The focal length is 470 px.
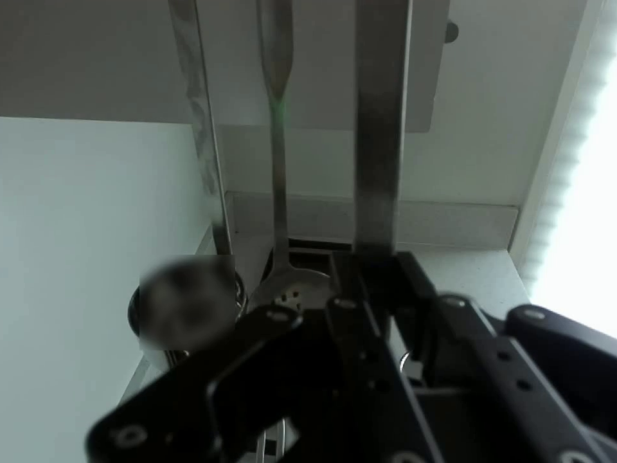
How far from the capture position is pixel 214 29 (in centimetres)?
28.2

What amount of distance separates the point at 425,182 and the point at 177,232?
54.7 centimetres

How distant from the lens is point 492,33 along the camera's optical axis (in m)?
0.875

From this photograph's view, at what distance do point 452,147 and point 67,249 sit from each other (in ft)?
2.561

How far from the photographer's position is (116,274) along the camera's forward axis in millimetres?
575

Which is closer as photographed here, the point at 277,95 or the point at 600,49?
the point at 277,95

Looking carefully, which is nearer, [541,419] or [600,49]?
[541,419]

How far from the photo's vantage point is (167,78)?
301mm

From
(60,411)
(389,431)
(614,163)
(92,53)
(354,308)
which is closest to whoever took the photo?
(389,431)

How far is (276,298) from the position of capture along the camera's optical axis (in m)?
0.301

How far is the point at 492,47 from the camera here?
888 mm

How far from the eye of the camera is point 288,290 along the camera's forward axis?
0.988 ft

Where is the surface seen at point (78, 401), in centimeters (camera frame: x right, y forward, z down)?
(-25.2, 50.4, 18.7)

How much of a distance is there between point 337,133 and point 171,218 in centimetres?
42.2

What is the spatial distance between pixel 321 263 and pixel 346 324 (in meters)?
0.881

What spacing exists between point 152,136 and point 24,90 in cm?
35.2

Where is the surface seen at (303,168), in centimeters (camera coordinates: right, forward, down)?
(-1.3, 104.7, -13.9)

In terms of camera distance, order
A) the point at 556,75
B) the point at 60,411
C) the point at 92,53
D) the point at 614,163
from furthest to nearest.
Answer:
the point at 614,163 → the point at 556,75 → the point at 60,411 → the point at 92,53

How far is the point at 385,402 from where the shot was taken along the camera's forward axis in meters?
0.083

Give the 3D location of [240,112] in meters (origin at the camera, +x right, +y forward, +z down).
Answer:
(-0.045, 0.309, -0.078)

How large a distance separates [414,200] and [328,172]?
20.0 cm

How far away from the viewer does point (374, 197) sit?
5.73 inches

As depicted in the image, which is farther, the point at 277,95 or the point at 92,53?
the point at 92,53
